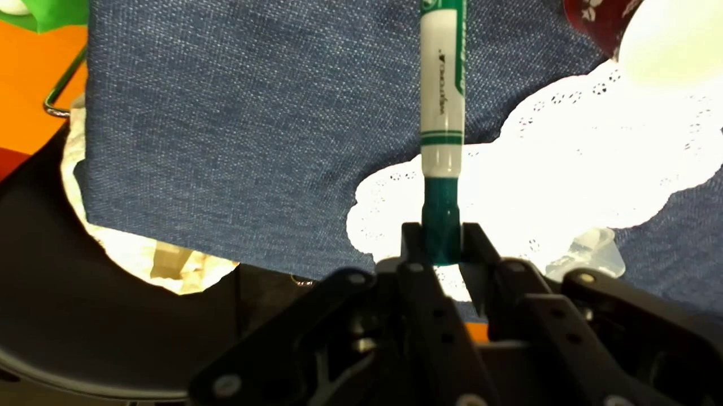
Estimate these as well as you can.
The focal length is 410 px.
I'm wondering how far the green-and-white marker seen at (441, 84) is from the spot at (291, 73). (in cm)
Approximately 22.0 cm

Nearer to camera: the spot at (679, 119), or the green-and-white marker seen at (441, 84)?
The green-and-white marker seen at (441, 84)

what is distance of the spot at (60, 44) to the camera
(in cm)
Approximately 112.6 cm

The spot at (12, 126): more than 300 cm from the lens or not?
No

